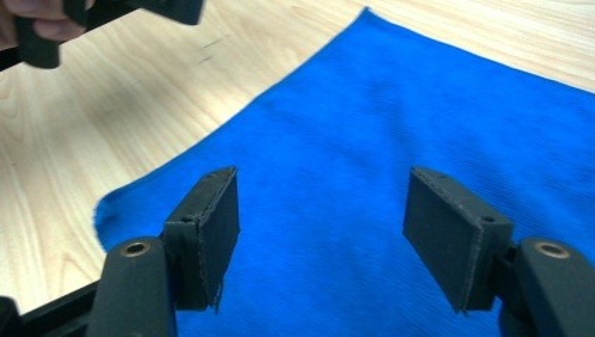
Of point 170,159 and point 201,289, the more remote from the camera is point 170,159.
The camera depth at point 191,24 is 180 millimetres.
Between point 340,282 and point 546,146, the nearer to the camera turns out to be point 340,282.
Of point 334,211 and point 393,315, the one nearer the lens is point 393,315.
